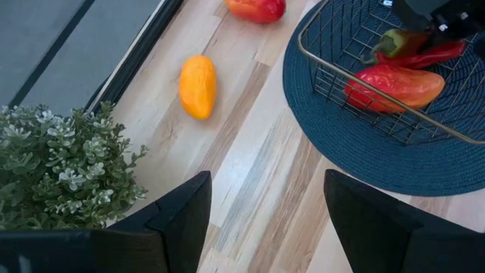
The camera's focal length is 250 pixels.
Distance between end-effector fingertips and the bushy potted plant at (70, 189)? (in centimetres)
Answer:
21.0
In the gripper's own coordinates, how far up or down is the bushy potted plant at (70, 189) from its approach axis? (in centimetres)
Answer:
down by 6.5
